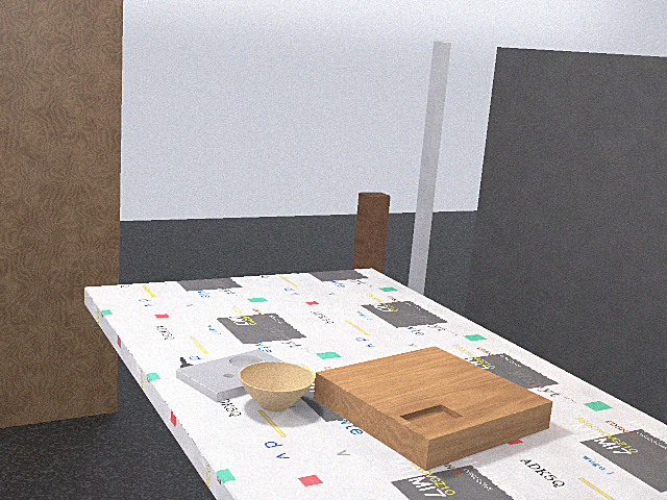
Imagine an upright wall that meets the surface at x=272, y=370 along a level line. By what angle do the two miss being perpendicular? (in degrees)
About 59 degrees
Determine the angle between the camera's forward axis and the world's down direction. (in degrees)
About 76 degrees
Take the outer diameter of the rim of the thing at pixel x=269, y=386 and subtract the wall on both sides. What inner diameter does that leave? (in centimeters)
About 8 cm
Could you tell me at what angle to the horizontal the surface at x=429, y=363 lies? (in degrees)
About 0 degrees
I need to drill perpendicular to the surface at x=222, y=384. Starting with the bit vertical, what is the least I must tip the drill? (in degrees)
About 0 degrees
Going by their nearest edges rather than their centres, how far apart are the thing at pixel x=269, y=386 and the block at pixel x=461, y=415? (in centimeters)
About 1 cm
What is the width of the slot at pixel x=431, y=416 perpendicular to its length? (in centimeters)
About 3 cm
